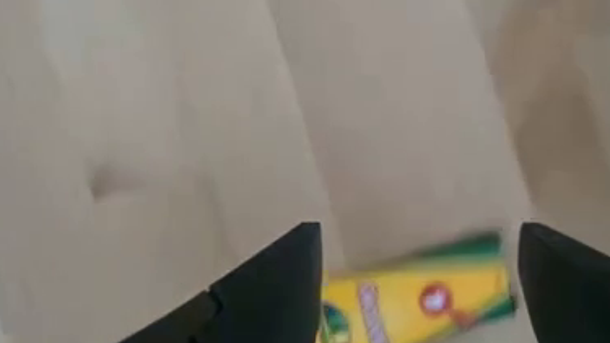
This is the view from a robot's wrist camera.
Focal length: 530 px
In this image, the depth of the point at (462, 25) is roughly 25 cm.
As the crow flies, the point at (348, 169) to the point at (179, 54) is 9 cm.
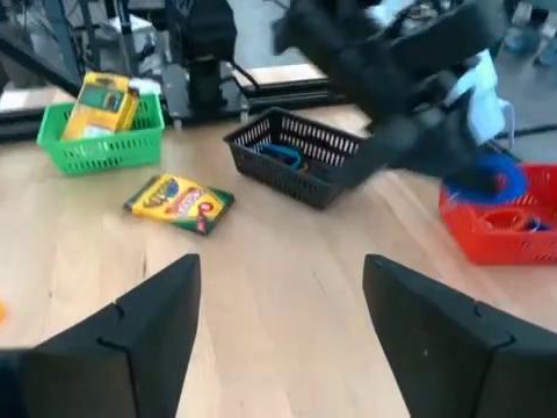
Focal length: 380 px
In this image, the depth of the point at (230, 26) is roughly 51 cm.
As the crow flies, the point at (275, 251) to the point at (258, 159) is 12 cm.
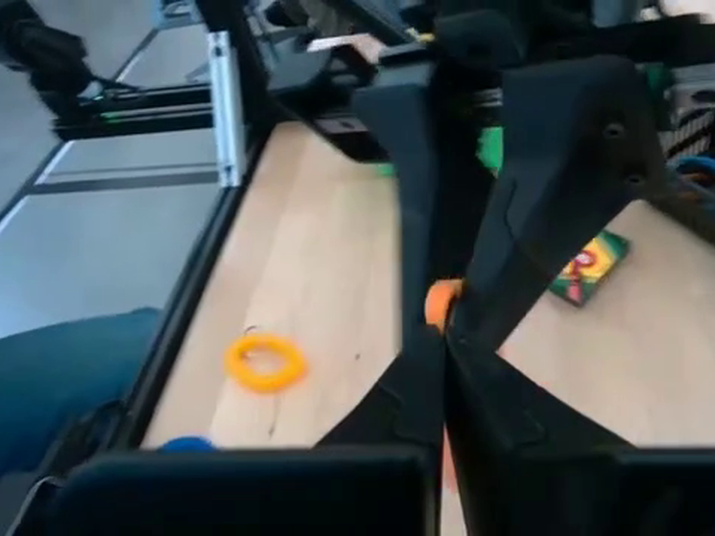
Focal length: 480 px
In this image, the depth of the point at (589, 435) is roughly 6 cm.
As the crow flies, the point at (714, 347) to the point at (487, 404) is 30 cm.
